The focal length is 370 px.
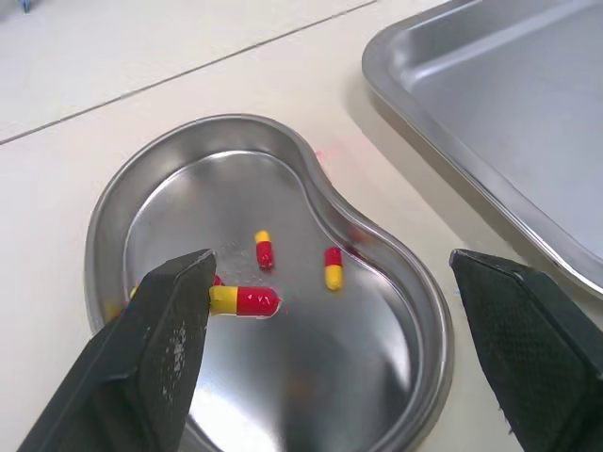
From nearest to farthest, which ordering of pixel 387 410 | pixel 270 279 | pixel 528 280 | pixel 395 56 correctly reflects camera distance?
pixel 528 280 → pixel 387 410 → pixel 270 279 → pixel 395 56

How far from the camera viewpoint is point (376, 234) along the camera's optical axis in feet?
0.493

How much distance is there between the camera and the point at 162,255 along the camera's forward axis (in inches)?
7.01

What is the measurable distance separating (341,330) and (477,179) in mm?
83

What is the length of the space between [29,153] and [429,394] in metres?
0.265

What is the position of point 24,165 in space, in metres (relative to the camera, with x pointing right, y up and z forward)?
(-0.175, 0.038, 0.228)

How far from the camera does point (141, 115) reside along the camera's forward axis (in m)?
0.243

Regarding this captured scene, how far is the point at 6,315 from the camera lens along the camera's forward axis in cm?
16.6

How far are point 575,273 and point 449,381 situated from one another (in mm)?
59

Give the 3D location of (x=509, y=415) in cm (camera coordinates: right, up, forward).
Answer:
(4.1, -3.8, 7.4)

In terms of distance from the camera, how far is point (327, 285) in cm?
15.9

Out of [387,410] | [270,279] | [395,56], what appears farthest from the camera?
[395,56]

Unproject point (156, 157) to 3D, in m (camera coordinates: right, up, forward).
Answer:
(-0.076, 0.036, 0.191)

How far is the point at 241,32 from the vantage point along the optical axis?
0.934 feet

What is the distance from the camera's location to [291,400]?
5.35 inches

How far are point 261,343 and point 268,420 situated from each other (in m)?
0.029

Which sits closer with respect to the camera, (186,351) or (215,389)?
(186,351)

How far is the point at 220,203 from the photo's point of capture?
0.623ft

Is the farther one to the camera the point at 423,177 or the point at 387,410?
the point at 423,177

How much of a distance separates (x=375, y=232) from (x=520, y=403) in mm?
87

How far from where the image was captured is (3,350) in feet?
0.511

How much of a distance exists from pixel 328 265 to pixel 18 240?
16.4 cm
